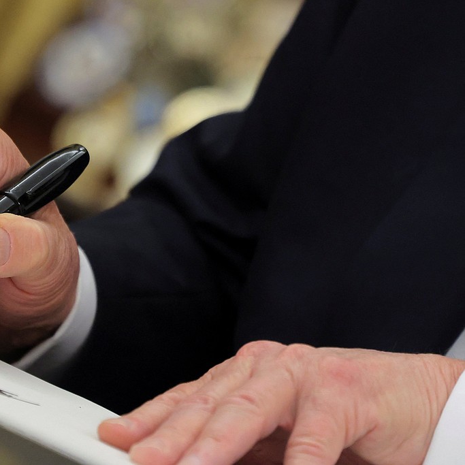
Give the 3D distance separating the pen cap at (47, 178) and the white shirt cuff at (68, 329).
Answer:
4.1 in
